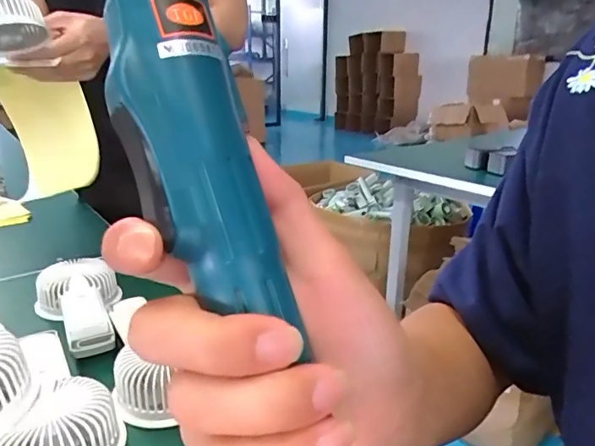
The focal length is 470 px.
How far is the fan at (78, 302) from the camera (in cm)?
49.2
